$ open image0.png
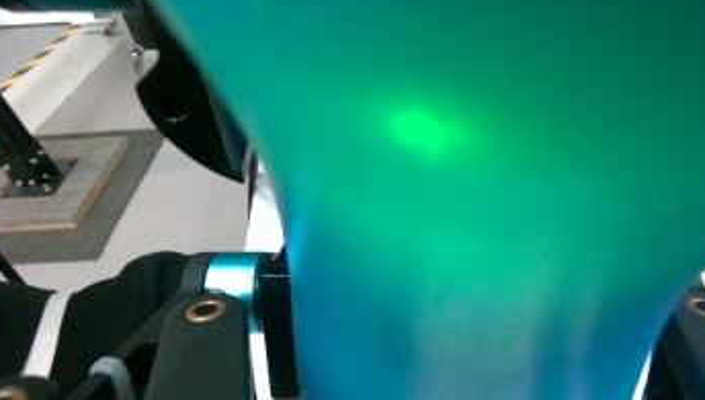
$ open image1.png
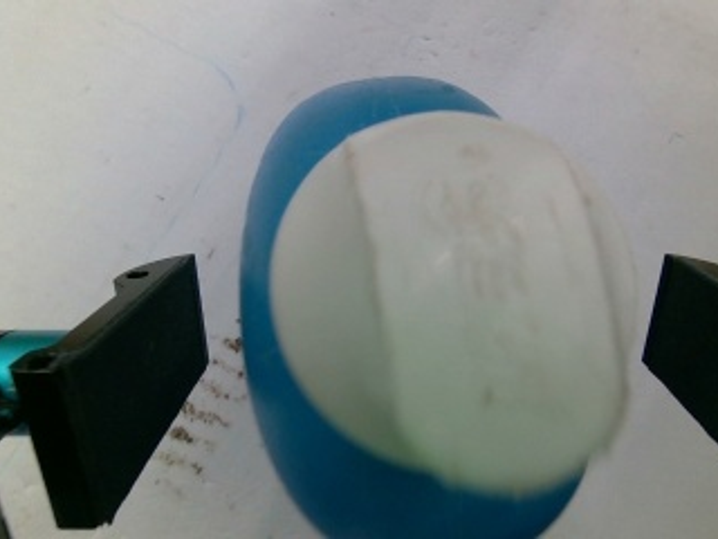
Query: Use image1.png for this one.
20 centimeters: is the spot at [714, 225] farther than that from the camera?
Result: Yes.
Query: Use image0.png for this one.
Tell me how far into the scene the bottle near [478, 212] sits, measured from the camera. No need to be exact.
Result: The camera is separated from the bottle near [478, 212] by 5 centimeters.
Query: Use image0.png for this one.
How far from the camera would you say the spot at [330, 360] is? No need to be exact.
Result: Measured from the camera, the spot at [330, 360] is 7 centimeters away.
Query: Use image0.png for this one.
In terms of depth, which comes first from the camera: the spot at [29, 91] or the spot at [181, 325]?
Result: In the depth comparison of the spot at [29, 91] and the spot at [181, 325], the closer one is the spot at [181, 325].
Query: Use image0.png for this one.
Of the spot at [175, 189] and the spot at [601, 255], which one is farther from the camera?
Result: Between the spot at [601, 255] and the spot at [175, 189], the one lying at greater depth is the spot at [175, 189].
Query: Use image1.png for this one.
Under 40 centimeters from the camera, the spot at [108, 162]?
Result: Yes.
